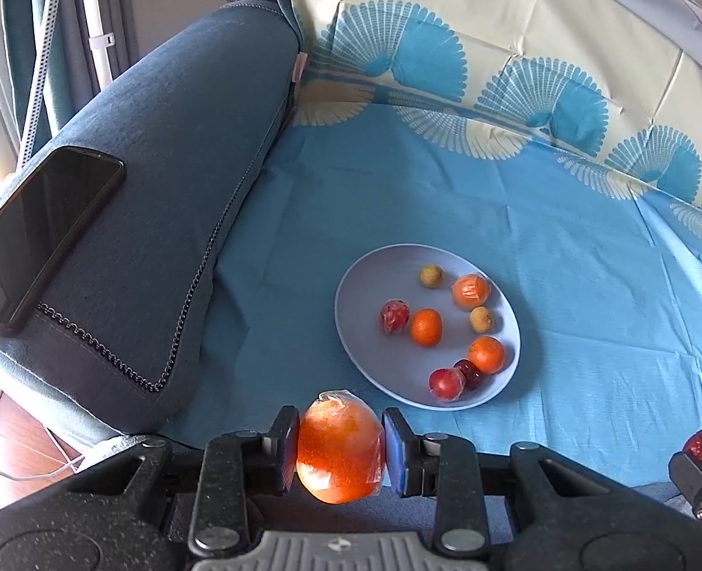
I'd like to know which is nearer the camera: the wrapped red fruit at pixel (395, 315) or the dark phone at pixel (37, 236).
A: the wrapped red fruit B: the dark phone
B: the dark phone
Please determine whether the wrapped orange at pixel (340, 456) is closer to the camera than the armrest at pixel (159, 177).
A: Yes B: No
A: Yes
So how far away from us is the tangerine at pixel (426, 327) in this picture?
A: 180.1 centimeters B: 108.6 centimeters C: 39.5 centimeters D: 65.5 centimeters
C: 39.5 centimeters
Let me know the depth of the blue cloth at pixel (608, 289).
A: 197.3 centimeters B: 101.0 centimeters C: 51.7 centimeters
C: 51.7 centimeters
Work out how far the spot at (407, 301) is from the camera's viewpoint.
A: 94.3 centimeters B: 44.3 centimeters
B: 44.3 centimeters
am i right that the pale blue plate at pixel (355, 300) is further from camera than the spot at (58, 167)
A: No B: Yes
B: Yes
